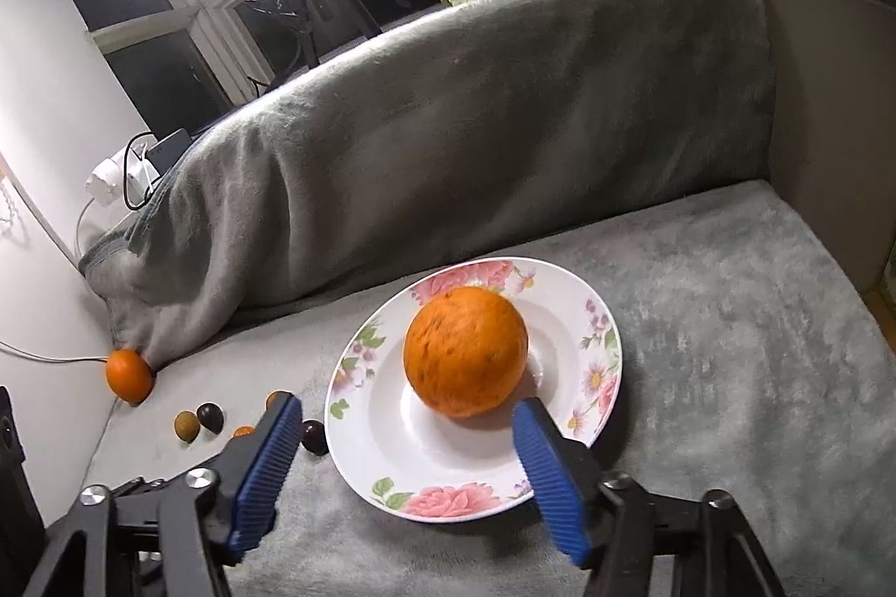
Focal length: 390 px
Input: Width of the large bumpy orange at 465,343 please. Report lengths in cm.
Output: 6.6
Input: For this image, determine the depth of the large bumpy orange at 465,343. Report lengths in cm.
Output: 18.7
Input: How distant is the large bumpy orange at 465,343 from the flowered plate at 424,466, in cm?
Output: 7.5
